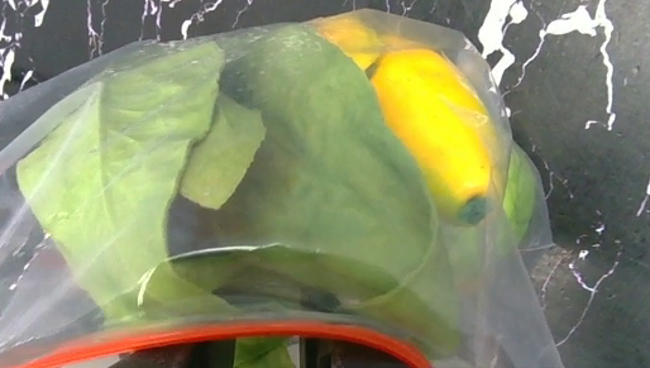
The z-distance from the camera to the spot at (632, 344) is 24.6 cm.
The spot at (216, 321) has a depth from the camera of 9.7 cm.
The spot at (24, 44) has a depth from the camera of 40.3 cm.
